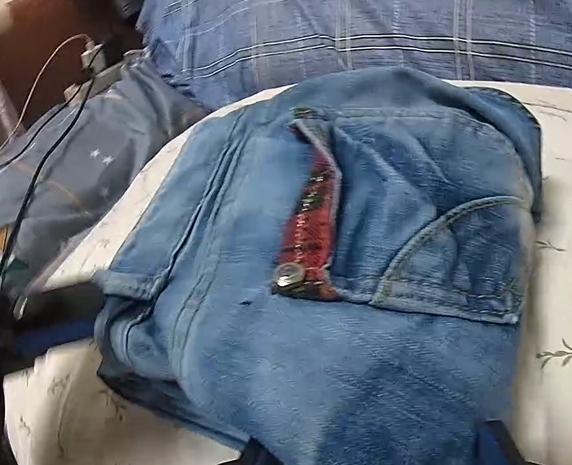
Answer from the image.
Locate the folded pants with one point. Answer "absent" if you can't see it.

(333, 295)

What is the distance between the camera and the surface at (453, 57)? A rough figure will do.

15 inches

